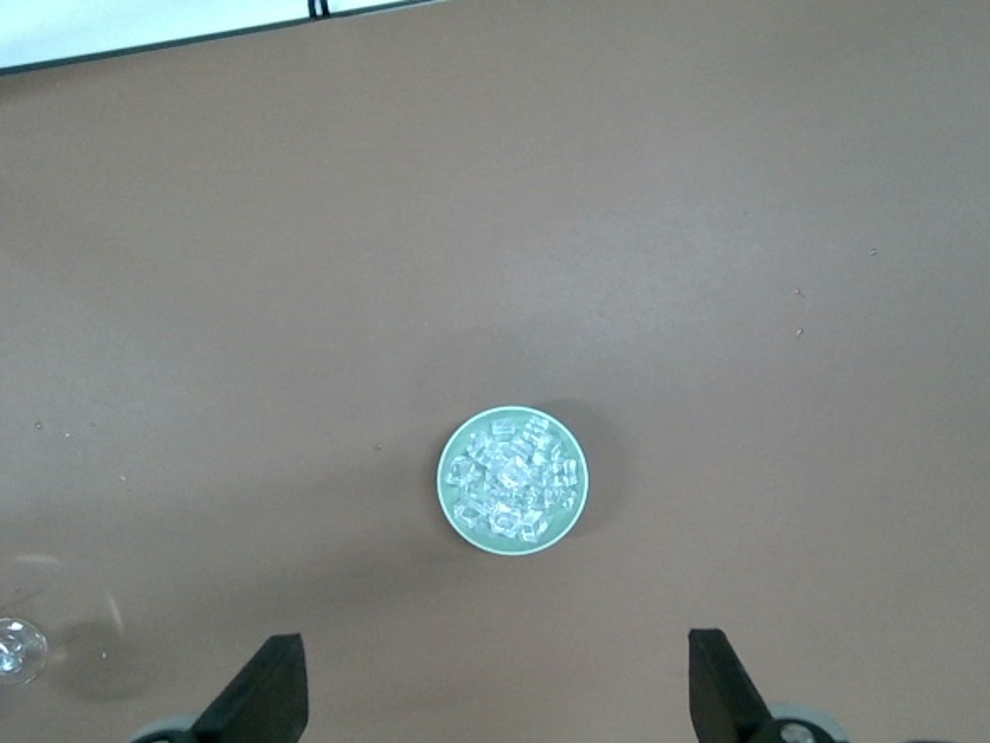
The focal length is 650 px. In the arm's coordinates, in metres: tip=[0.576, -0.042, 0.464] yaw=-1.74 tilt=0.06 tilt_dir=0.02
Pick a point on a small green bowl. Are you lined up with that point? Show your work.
Small green bowl: pixel (562, 521)
Going straight down, the gripper lands at: (531, 447)
Gap right in the picture ~ 0.027 m
Gap up in the picture ~ -0.067 m
Picture right, in the arm's axes = (cos(yaw), sin(yaw)) = (cos(-1.74), sin(-1.74)) = (-0.168, -0.986)
Picture up, in the arm's axes = (-sin(yaw), cos(yaw)) = (0.986, -0.168)
Move = gap right * picture right + gap up * picture up = 0.027 * (-0.168, -0.986) + (-0.067) * (0.986, -0.168) = (-0.071, -0.015) m
New position = tip + move = (0.576, -0.042) + (-0.071, -0.015) = (0.505, -0.057) m
Length of the move = sqrt((-0.071)**2 + (-0.015)**2) = 0.073 m
Lined up (within 0.02 m)? 0.073 >= 0.02, so no
